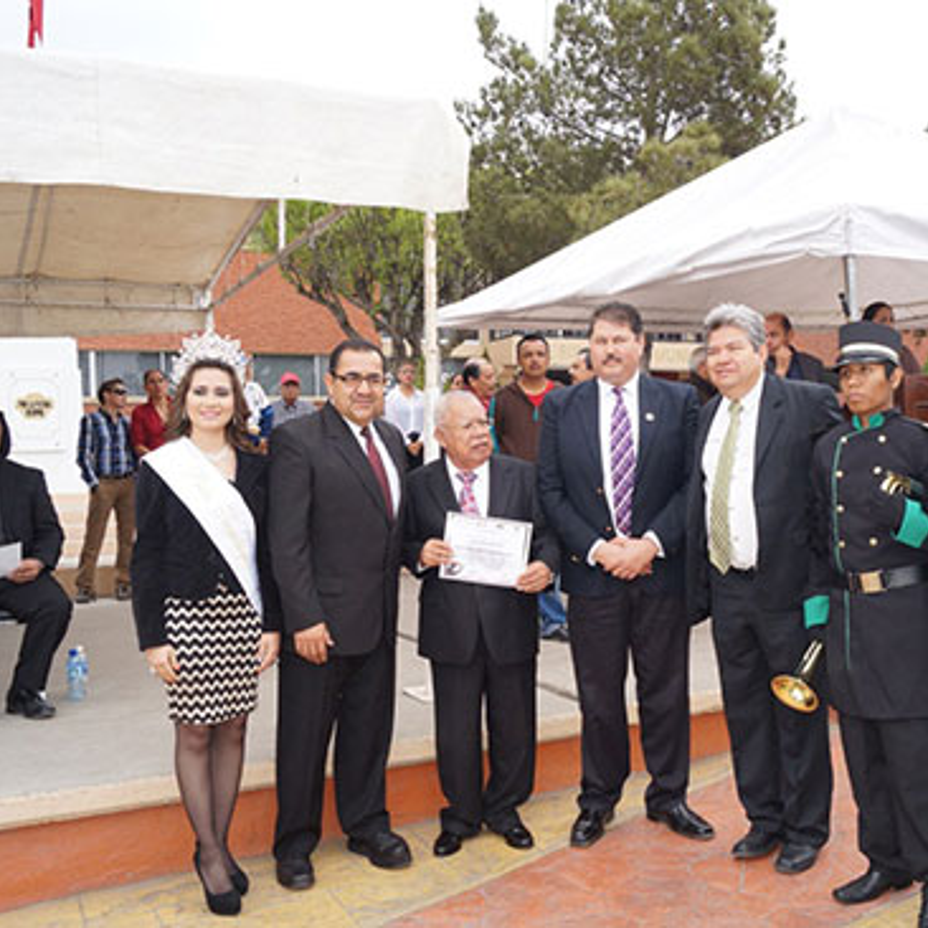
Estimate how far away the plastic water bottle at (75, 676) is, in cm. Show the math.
Edges: (77, 645), (77, 701)
Actual span ≈ 29.2 cm
Apparent span = 701 - 645 = 56 px
Focal length ≈ 1060 px
Depth = focal length * actual span / apparent span = 1060 * 29.2 / 56 = 552.7 cm
